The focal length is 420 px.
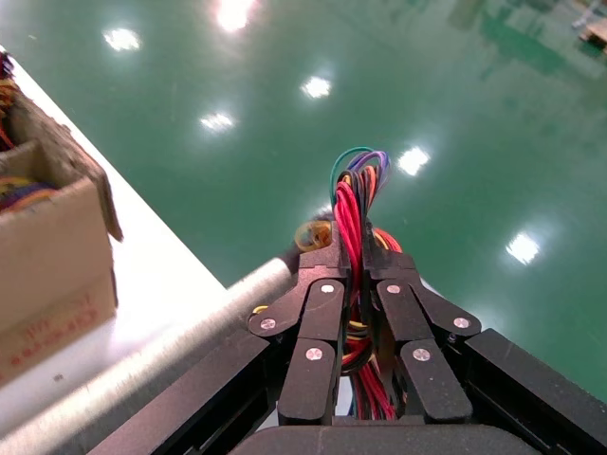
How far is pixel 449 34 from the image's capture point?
12.162 feet

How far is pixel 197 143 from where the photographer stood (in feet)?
6.352

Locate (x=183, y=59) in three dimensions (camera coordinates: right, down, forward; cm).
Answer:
(-65.4, -92.1, 229.8)

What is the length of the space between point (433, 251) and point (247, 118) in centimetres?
115.8

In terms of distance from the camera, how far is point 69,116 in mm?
1815

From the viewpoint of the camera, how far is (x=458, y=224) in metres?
2.135

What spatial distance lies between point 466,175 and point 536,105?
150.2cm

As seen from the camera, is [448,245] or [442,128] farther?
[442,128]

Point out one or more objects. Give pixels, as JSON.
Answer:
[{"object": "red wires", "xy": [353, 227]}]

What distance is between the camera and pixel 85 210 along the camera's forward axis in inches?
16.47

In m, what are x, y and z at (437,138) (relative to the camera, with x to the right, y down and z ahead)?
(0.851, -0.562, 2.586)

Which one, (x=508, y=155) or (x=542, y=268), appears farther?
(x=508, y=155)

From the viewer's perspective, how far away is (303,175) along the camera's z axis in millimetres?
2014

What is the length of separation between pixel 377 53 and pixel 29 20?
6.982 feet

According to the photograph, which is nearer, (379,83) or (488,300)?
(488,300)

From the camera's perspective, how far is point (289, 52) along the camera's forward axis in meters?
2.675

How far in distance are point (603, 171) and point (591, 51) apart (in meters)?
2.642

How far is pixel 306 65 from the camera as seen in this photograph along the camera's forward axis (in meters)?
2.643
